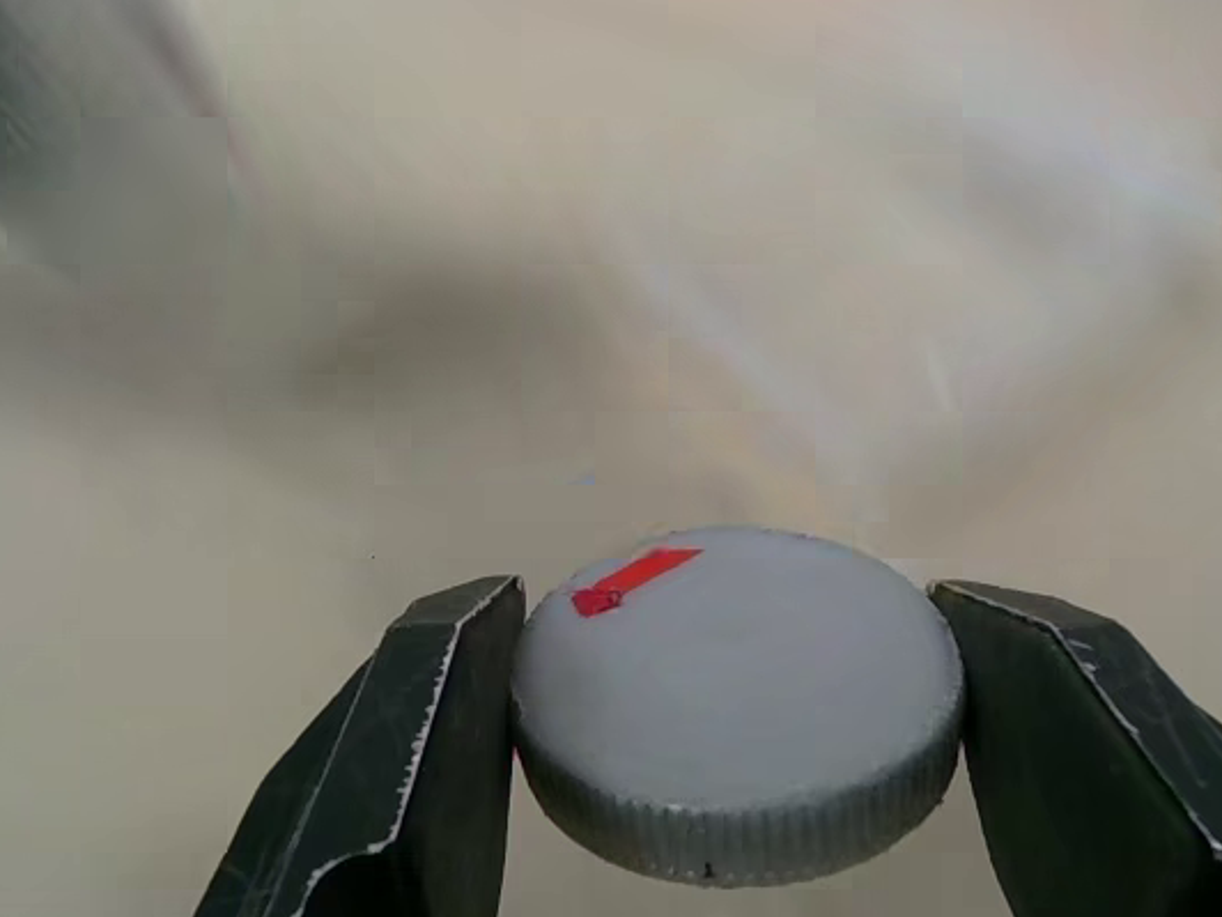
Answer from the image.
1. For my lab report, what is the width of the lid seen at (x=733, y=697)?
43 millimetres.
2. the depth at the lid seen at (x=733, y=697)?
86 millimetres.
